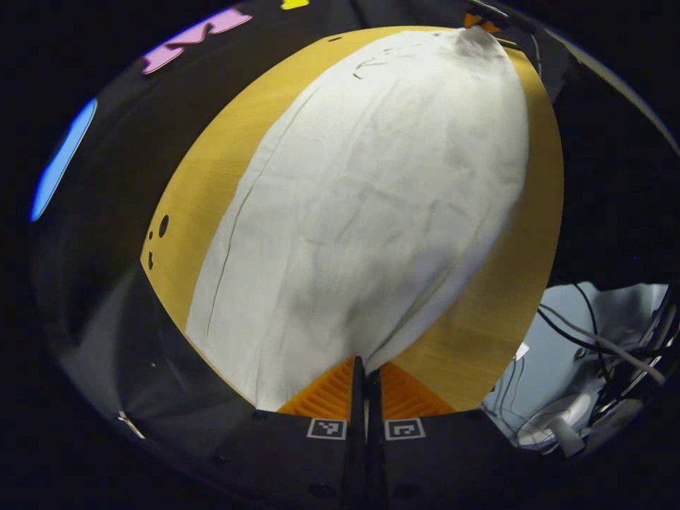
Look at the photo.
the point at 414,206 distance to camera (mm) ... 175
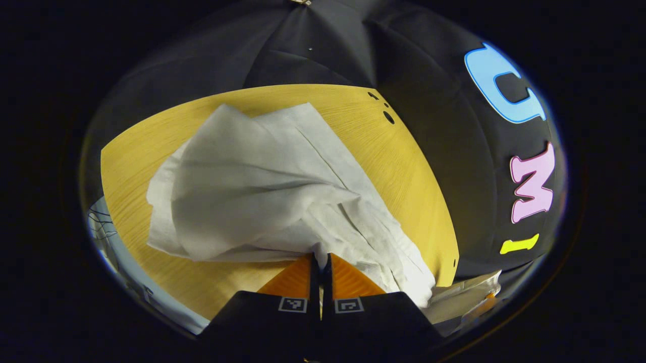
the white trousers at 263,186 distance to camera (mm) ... 143
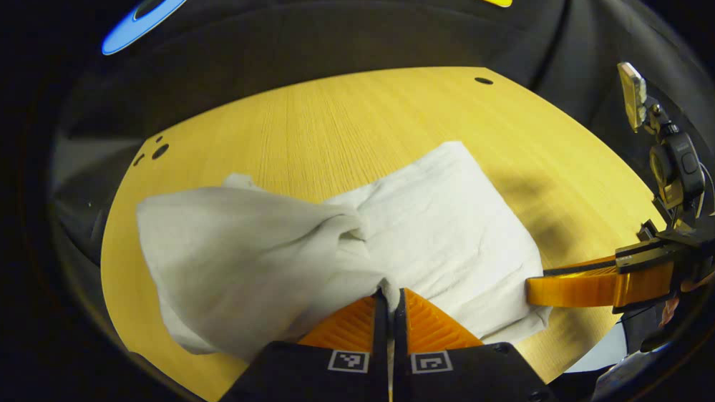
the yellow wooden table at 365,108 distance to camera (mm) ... 365
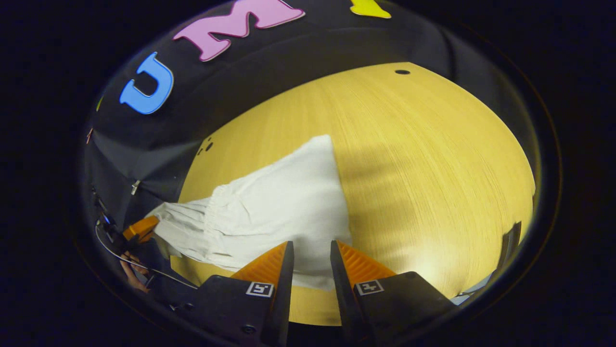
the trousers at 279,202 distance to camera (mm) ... 240
